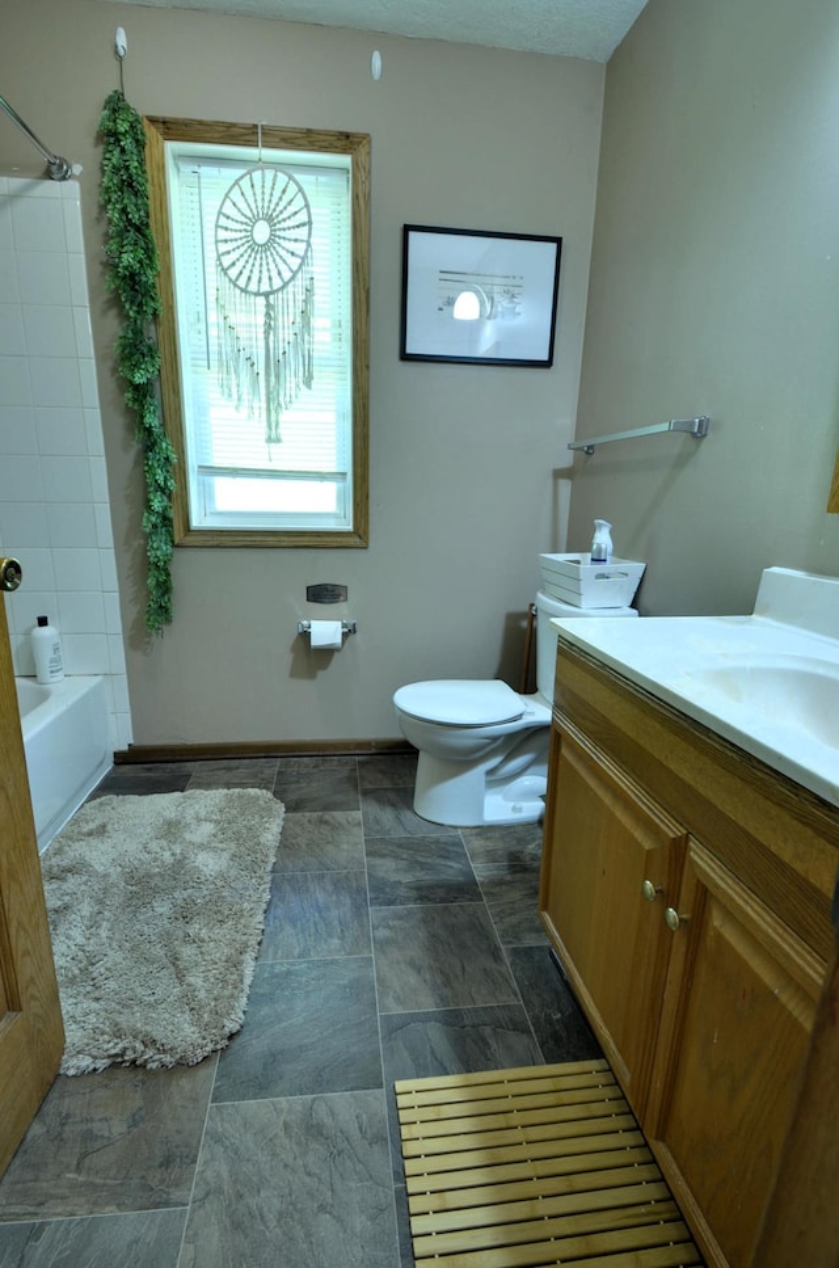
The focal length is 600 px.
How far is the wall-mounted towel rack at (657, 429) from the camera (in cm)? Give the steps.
Edges: (567, 447), (709, 426)
True size: about 37.0 cm
Size in pixels = sqrt((709 - 567)^2 + (447 - 426)^2) = 144 px
Distance from the camera = focal length * true size / size in pixels = 600 * 37.0 / 144 = 154.2 cm
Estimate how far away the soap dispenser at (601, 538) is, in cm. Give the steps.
Edges: (601, 519), (601, 563)
True size: about 13.6 cm
Size in pixels = 563 - 519 = 44 px
Distance from the camera = focal length * true size / size in pixels = 600 * 13.6 / 44 = 185.5 cm
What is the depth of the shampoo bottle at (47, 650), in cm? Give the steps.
Edges: (41, 616), (50, 685)
True size: about 25.7 cm
Size in pixels = sqrt((50 - 41)^2 + (685 - 616)^2) = 70 px
Distance from the camera = focal length * true size / size in pixels = 600 * 25.7 / 70 = 220.3 cm
